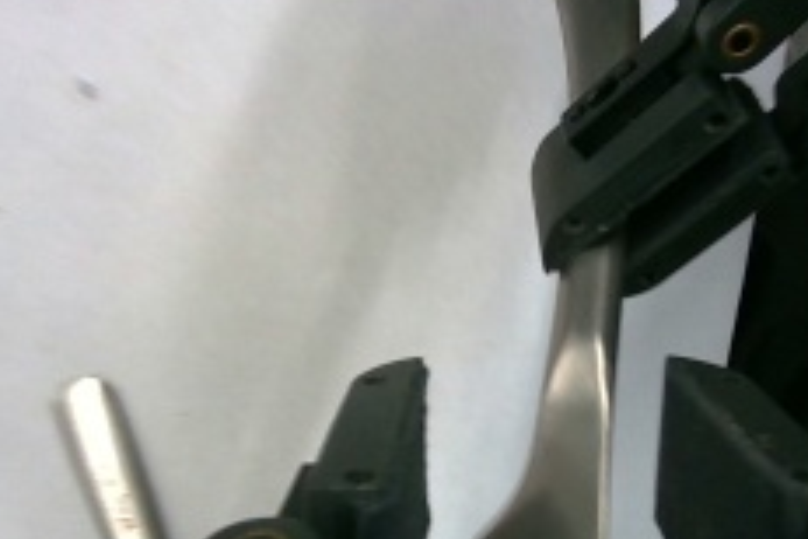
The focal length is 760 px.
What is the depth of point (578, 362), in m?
0.122
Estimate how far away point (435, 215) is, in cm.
20.5
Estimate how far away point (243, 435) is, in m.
0.185
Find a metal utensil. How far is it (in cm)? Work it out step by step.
Pixel: (103, 446)
Endpoints: (96, 510), (149, 492)
Apparent span = sqrt((149 - 96)^2 + (510 - 492)^2) = 56 px
Actual span ≈ 1.3 cm
Depth = focal length * actual span / apparent span = 760 * 1.3 / 56 = 17.6 cm
